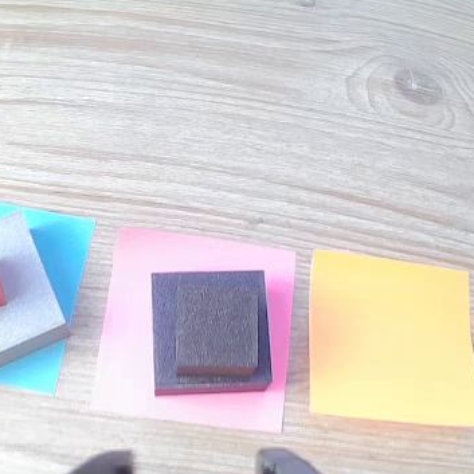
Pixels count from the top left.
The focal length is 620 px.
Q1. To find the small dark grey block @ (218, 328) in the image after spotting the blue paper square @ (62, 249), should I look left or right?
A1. right

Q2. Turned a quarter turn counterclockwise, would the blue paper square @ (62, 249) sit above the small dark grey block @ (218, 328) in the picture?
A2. no

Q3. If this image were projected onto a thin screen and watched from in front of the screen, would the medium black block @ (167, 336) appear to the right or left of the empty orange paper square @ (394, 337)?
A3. left

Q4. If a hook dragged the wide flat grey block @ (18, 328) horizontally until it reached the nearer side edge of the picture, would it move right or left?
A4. left

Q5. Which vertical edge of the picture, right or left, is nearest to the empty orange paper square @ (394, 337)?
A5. right

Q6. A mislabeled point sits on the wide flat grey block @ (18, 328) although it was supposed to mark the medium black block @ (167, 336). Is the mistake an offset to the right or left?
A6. left

